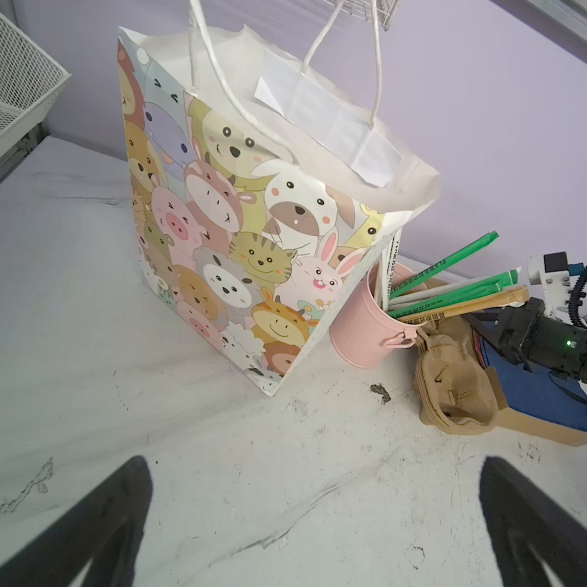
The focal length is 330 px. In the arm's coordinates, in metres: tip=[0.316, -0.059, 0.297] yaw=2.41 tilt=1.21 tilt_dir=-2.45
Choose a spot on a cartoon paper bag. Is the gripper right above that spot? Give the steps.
Cartoon paper bag: pixel (246, 229)
Spot straight below the gripper: (199, 560)
Error right in the picture ≈ -0.029 m (as if seen from straight overhead; perspective puts the point's pixel right of the landing spot)
Error up in the picture ≈ 0.164 m
Picture right, in the arm's axes = (cos(yaw), sin(yaw)) = (cos(2.41), sin(2.41)) = (-0.744, 0.668)
Picture up, in the arm's axes = (-sin(yaw), cos(yaw)) = (-0.668, -0.744)
Move = error right × picture right + error up × picture up = -0.029 × (-0.744, 0.668) + 0.164 × (-0.668, -0.744) = (-0.088, -0.141) m
New position = tip + move = (0.316, -0.059) + (-0.088, -0.141) = (0.228, -0.200) m
Length of the move = √((-0.088)² + (-0.141)²) = 0.166 m
Lined up (within 0.02 m)? 0.166 ≥ 0.02, so no
